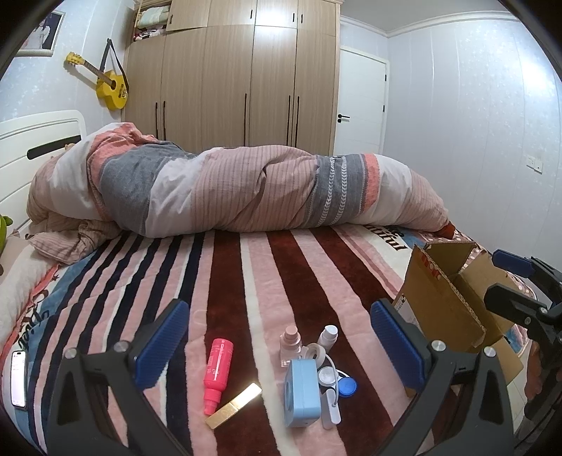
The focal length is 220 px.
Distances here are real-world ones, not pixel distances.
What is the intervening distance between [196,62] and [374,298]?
2.18 meters

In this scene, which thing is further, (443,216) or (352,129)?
(352,129)

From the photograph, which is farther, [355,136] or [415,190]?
[355,136]

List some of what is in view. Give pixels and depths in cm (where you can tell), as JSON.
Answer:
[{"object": "clear pump bottle", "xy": [291, 344]}, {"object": "gold bar", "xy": [234, 405], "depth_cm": 20.7}, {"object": "open cardboard box", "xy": [446, 302], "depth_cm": 17.4}, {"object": "rolled duvet", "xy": [246, 189], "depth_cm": 53.7}, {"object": "phone", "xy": [18, 377]}, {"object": "light blue square case", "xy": [302, 393], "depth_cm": 17.9}]

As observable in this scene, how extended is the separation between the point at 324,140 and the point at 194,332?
2.12 meters

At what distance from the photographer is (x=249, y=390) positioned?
229 millimetres

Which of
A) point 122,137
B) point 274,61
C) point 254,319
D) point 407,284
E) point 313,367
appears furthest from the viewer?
point 274,61

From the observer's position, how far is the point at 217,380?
233 mm

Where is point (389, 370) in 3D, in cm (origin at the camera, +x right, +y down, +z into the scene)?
(16.9, 20.6, 25.4)

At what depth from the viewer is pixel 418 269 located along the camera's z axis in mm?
230

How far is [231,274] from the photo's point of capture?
46.8 centimetres

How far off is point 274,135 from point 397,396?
207.7 centimetres

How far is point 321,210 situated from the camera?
0.58m

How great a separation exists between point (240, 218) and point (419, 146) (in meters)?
2.46

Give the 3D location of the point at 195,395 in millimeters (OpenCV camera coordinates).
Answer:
(-116, 218, 220)

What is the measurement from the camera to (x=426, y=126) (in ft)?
5.86

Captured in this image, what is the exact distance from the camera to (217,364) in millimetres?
251

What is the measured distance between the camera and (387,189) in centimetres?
56.5
